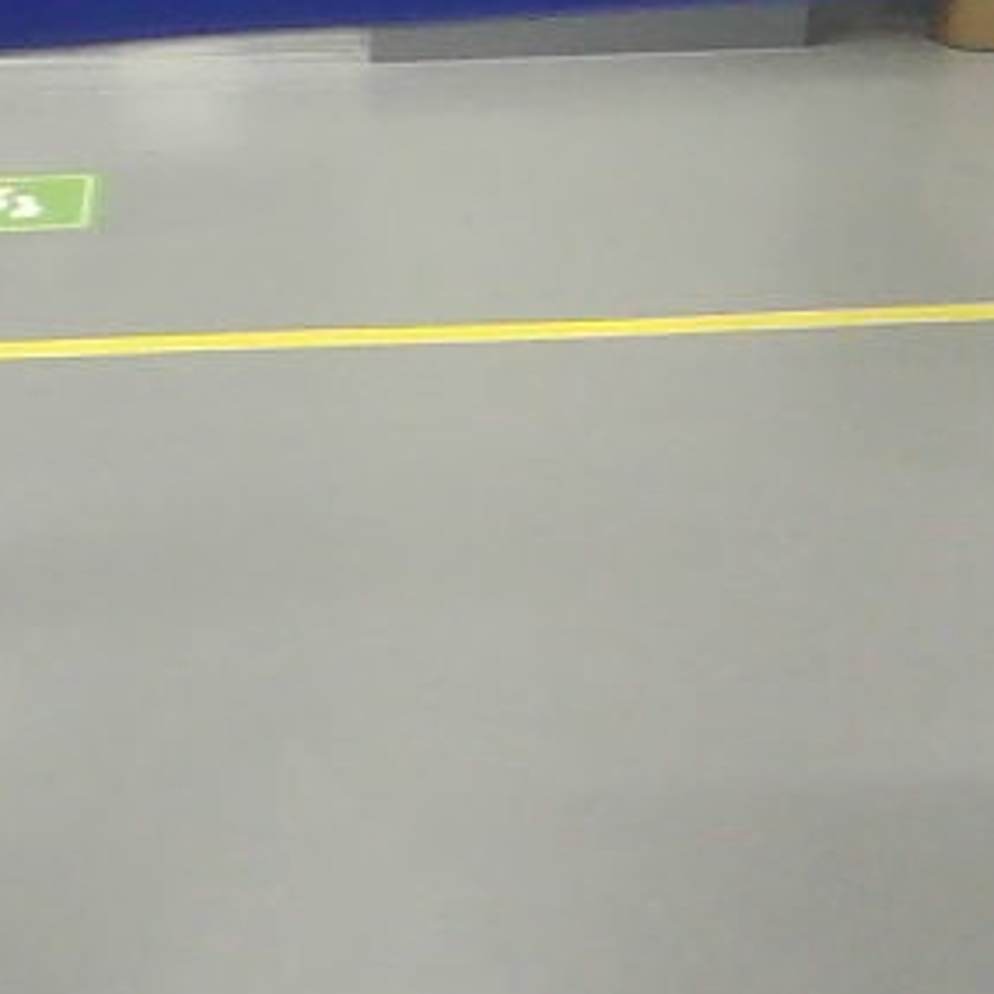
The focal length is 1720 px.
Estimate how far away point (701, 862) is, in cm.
142.4
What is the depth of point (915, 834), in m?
1.438
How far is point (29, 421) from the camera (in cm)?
213.6
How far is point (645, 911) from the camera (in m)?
1.370
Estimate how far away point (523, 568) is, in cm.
184.5
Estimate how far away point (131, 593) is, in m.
1.793
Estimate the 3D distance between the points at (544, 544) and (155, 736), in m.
0.511
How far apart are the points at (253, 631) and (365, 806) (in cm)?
31.1
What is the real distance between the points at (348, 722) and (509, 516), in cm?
42.9
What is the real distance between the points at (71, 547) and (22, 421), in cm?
30.9
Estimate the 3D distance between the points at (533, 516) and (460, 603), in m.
0.213
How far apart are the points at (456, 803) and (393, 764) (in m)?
0.079
